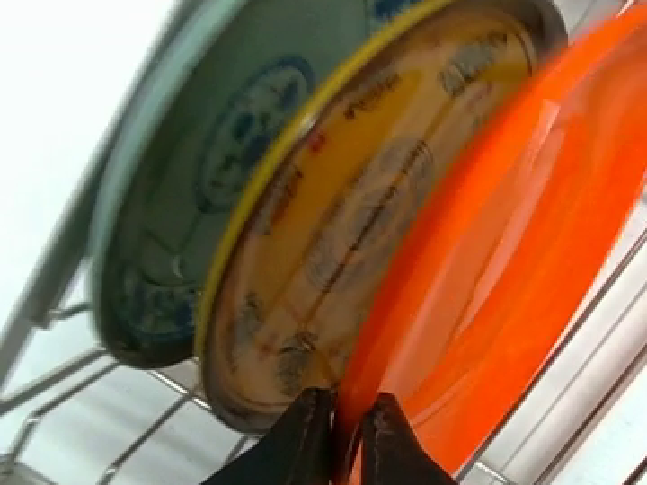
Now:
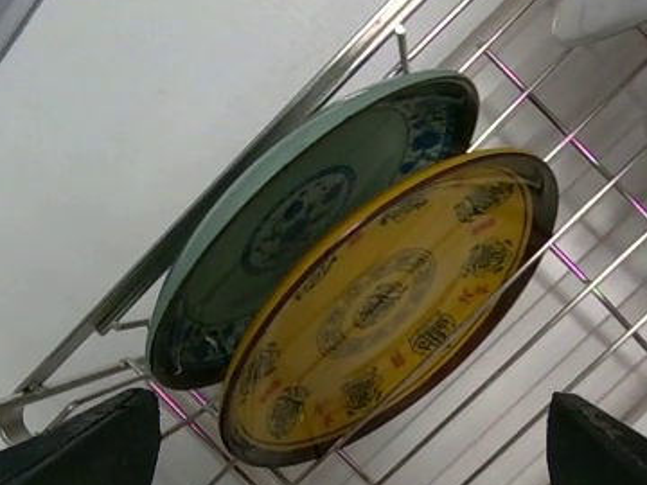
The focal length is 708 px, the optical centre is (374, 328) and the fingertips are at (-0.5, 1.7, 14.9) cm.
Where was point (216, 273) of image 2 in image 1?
[175, 224]
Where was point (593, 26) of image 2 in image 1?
out of view
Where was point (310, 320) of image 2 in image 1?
[295, 255]
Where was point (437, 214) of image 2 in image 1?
[418, 91]
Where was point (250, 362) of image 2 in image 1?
[224, 325]
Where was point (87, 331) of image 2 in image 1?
[24, 327]
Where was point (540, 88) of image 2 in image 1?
out of view
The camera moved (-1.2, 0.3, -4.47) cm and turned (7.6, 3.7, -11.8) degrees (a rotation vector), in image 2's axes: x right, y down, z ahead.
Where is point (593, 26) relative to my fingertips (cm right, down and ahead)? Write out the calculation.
Same point in image 1: out of view, so can't triangulate
Estimated depth ≈ 20.2 cm
Right of the camera = (x − centre x) × depth ÷ focal length = (593 − 374) × 20.2 ÷ 708 = 6.2 cm
Down from the camera = (y − centre y) × depth ÷ focal length = (26 − 328) × 20.2 ÷ 708 = -8.6 cm
From the fingertips = (right, down, depth) − fingertips = (6.2, -8.6, 20.2) − (-0.5, 1.7, 14.9) = (6.7, -10.3, 5.3) cm
Between the fingers? no
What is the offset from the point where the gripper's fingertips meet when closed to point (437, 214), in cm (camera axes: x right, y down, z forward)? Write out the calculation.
Same point in image 1: (418, 91)
Lens distortion: small
Without the rotation = (418, 91) rotated by (-7.6, -3.7, 11.8) degrees = (408, 200)
Disparity in x = 408 − 437 = -29 px
Pixels from centre = 408 − 374 = 34 px
Depth = (focal length × move right − pixels from centre × move ahead) ÷ disparity = (708 × (-1.2) − 34 × (-4.47)) ÷ (-29) = (-849.6 − (-151.98)) ÷ (-29) = -697.62 ÷ (-29) = 24.1 cm
Right of the camera = (x − centre x) × depth ÷ focal length = (437 − 374) × 24.1 ÷ 708 = 2.1 cm
Down from the camera = (y − centre y) × depth ÷ focal length = (214 − 328) × 24.1 ÷ 708 = -3.9 cm
From the fingertips = (right, down, depth) − fingertips = (2.1, -3.9, 24.1) − (-0.5, 1.7, 14.9) = (2.6, -5.6, 9.2) cm
Between the fingers? no
